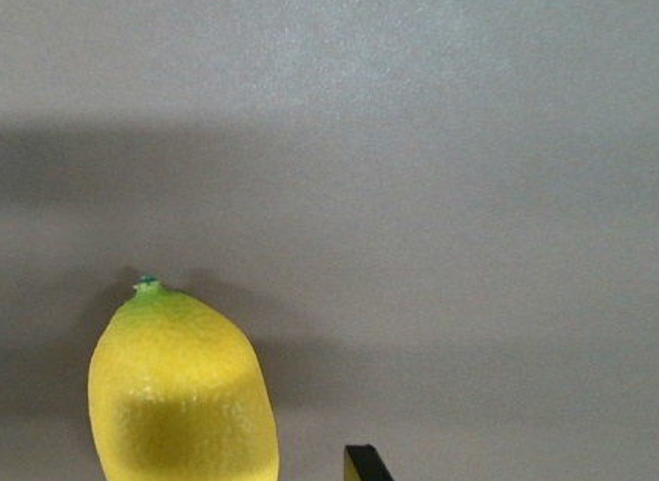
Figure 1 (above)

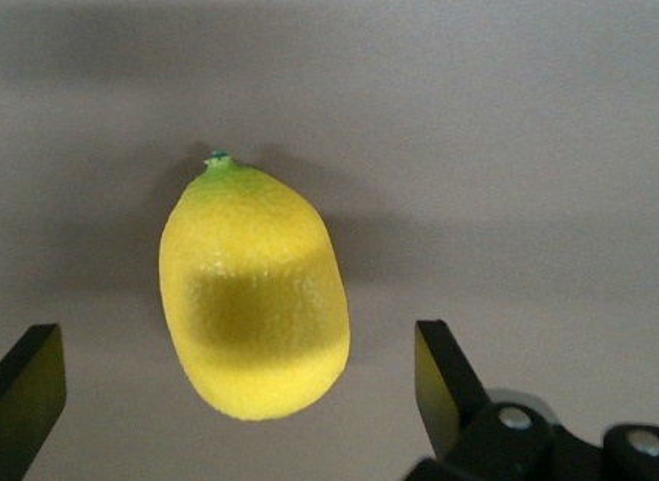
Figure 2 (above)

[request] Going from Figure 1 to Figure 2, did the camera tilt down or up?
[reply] down
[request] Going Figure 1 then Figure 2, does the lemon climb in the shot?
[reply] yes
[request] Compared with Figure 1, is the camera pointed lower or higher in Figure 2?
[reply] lower
